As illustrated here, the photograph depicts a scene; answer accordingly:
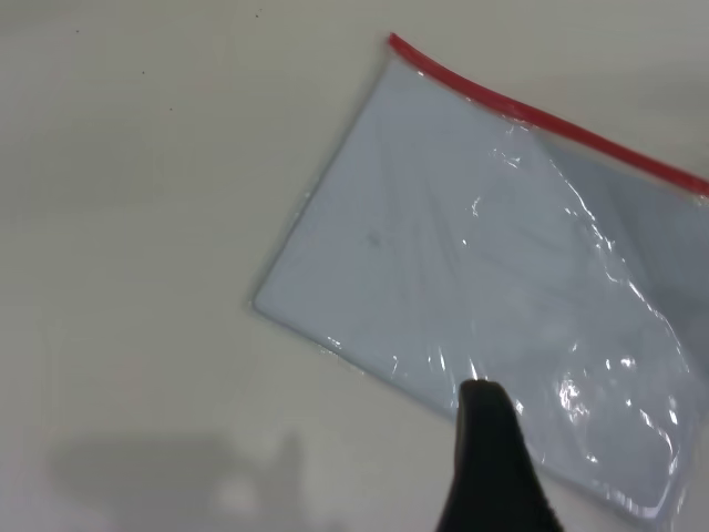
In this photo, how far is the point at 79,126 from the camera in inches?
17.64

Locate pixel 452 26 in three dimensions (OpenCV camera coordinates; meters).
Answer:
(0.070, -0.193, 0.532)

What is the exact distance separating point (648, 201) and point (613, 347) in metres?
0.12

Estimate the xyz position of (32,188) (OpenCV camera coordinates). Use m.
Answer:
(-0.207, -0.054, 0.430)

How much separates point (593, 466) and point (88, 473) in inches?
12.50

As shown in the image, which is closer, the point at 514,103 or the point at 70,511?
the point at 70,511

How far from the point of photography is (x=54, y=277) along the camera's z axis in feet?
1.37

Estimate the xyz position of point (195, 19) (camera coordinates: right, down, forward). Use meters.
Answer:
(-0.119, -0.182, 0.489)

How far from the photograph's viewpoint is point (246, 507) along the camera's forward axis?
0.41m

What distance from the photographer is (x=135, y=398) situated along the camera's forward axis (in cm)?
40.9

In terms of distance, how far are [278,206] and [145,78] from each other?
127mm

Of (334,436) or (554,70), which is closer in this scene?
(334,436)

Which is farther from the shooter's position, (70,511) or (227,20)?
(227,20)

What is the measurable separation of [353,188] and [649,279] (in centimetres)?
22.5

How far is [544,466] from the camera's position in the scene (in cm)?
45.0

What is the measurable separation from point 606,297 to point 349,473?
22.2 cm

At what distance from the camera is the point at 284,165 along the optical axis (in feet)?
1.54

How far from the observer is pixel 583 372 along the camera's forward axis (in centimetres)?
47.1

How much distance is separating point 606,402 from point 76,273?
357mm

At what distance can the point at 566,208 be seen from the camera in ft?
1.66

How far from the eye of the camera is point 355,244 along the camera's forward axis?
0.47 m
